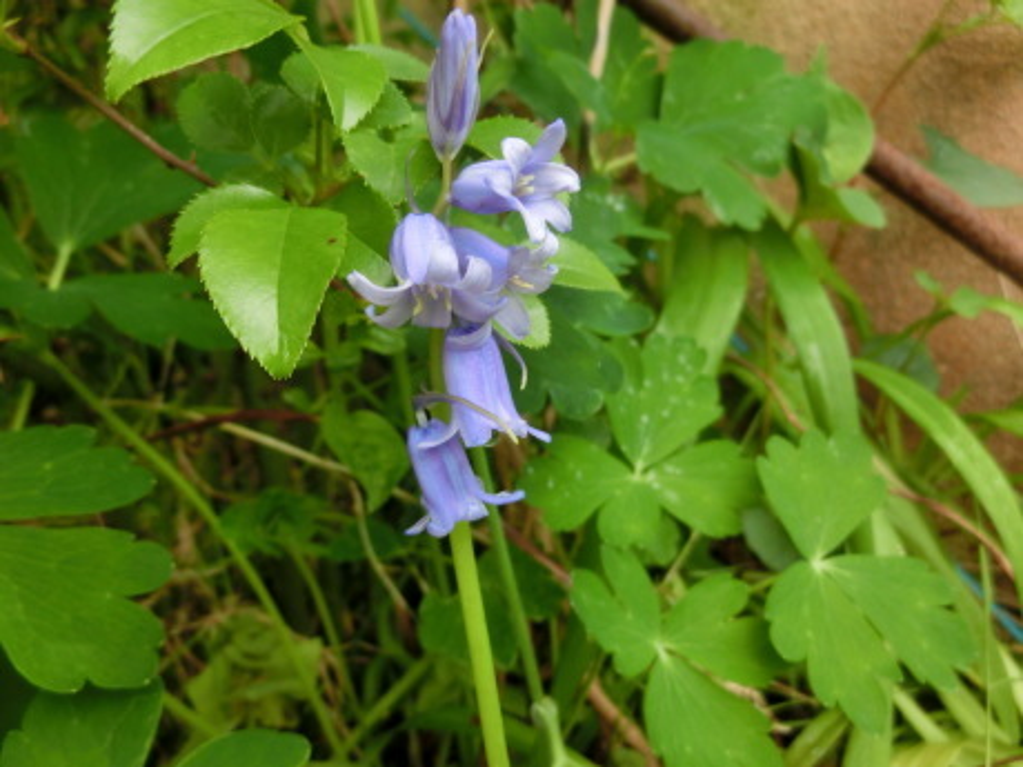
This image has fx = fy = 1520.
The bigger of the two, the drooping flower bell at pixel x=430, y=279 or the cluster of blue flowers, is the cluster of blue flowers.
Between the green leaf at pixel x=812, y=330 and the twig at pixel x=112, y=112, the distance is 17.2 centimeters.
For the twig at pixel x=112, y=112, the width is 0.2 centimeters.
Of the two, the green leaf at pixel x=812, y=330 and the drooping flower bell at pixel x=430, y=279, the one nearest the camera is the drooping flower bell.
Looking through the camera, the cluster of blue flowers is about 22.0 centimeters away.
